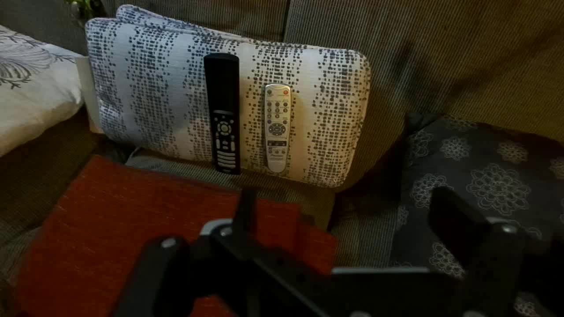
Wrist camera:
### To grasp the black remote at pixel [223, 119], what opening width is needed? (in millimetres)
56 millimetres

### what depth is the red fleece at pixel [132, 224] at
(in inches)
21.9 inches

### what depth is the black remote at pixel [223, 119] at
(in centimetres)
58.0 centimetres

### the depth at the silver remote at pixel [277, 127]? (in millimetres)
579 millimetres

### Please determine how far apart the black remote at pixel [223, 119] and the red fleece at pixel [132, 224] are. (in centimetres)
24.0 centimetres

